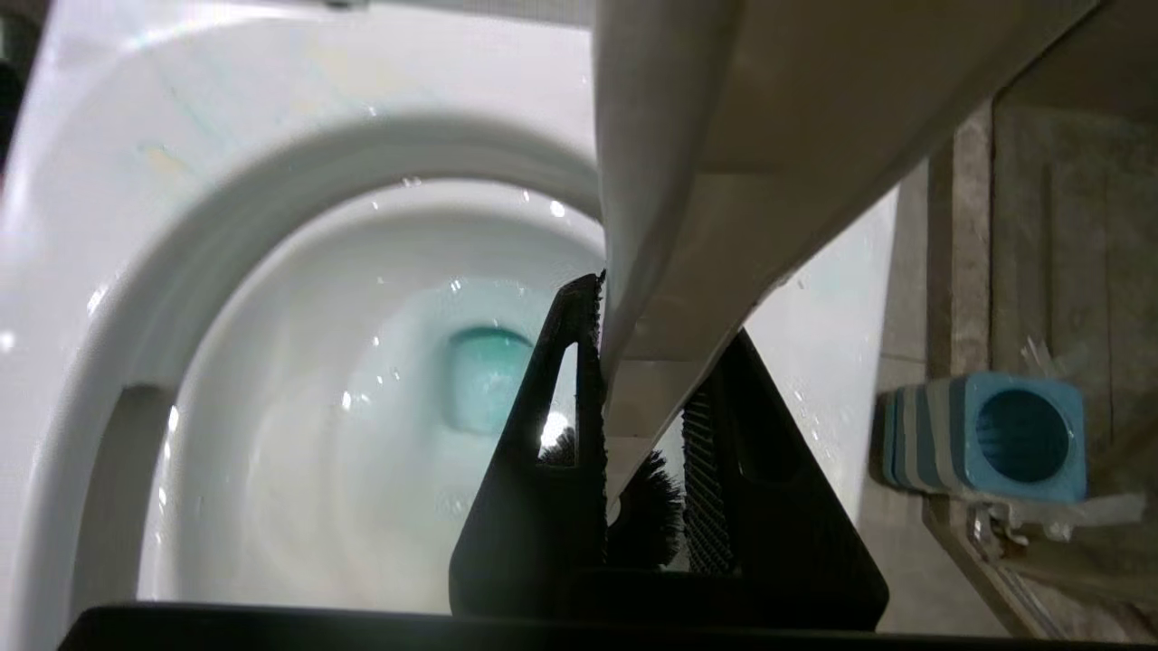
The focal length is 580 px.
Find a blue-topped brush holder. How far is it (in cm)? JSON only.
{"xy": [1004, 438], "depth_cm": 48.8}
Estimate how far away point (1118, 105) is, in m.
0.683
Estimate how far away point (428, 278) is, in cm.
37.2
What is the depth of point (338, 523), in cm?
35.7
